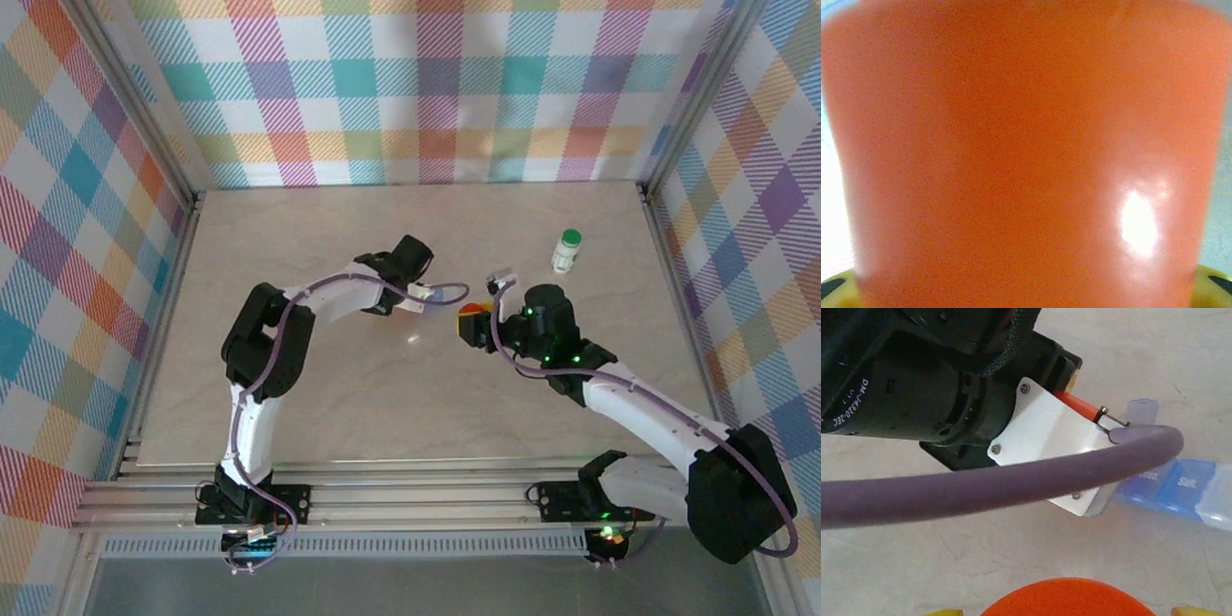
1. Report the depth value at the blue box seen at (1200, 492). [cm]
24.5 cm
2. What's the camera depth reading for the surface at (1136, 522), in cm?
28.6 cm
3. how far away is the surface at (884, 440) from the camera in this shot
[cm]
50.5 cm
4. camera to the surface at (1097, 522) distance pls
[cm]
30.0 cm
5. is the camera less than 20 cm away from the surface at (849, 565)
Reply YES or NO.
NO
